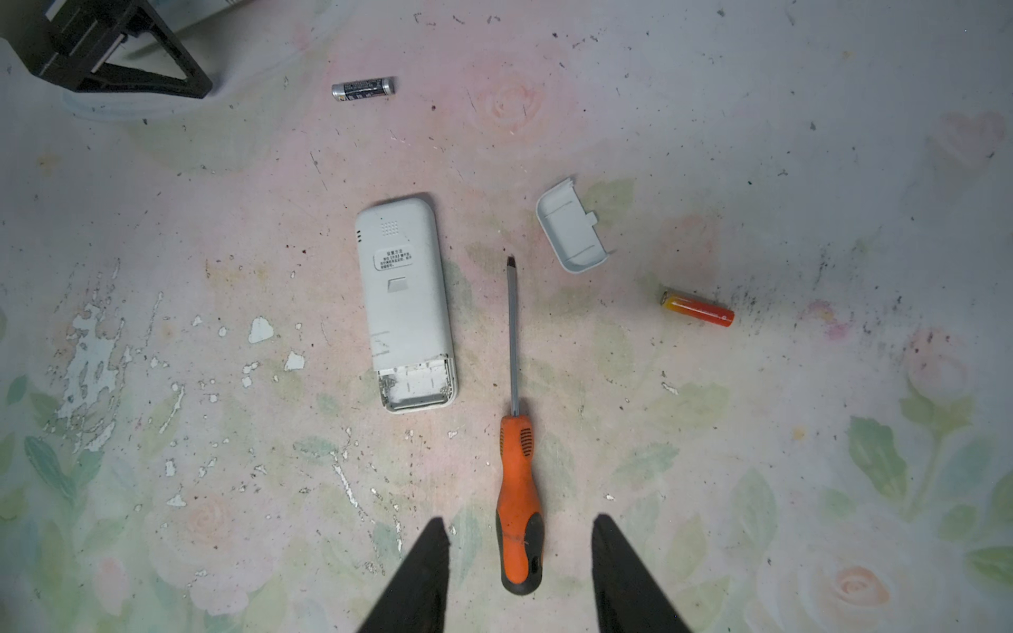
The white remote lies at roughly 24 cm from the camera.
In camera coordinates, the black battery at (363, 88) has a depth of 25 cm.
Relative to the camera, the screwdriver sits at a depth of 23 cm.
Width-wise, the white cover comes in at 3 cm.
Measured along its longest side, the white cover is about 6 cm.
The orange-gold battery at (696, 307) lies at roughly 22 cm from the camera.
